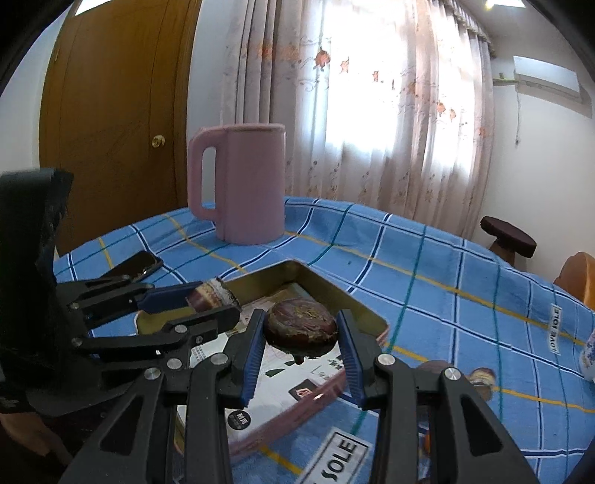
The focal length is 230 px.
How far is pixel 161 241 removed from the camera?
0.374 meters

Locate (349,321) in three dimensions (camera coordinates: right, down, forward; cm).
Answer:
(2.4, 3.1, 10.4)

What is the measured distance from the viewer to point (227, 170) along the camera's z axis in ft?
1.159

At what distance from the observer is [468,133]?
4.441ft

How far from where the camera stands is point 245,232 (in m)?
0.399

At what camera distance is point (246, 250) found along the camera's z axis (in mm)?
386

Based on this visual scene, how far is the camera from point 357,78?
35.20 inches

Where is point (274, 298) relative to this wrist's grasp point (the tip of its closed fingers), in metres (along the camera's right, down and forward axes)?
(-0.033, 0.016, 0.151)

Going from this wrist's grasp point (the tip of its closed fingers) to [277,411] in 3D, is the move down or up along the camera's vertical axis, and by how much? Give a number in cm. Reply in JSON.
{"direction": "down", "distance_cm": 9.0}

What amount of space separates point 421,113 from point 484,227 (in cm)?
110.8

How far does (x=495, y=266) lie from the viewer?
0.278 m

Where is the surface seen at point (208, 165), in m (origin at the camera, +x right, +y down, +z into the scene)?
(-0.389, -0.384, 0.863)

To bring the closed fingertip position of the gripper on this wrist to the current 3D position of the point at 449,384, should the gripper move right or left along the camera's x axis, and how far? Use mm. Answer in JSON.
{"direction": "right", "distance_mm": 51}

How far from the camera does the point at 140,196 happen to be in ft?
2.704

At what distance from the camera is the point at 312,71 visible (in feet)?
2.666

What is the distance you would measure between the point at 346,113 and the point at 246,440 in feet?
4.075

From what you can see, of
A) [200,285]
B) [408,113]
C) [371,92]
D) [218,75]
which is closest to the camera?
[200,285]

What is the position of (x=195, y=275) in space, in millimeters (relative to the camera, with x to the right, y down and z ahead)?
(-150, 28, 305)

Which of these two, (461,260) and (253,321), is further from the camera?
(461,260)

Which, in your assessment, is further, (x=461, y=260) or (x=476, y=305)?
(x=461, y=260)

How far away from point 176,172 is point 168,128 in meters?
0.217

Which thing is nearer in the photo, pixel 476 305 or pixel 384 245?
pixel 476 305

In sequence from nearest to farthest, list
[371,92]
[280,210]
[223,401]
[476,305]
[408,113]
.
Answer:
[223,401] < [476,305] < [280,210] < [371,92] < [408,113]

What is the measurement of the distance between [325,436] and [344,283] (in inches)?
8.42

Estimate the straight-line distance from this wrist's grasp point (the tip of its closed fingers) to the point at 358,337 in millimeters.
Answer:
44

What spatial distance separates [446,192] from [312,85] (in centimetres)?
136.9

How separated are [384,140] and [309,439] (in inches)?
54.65
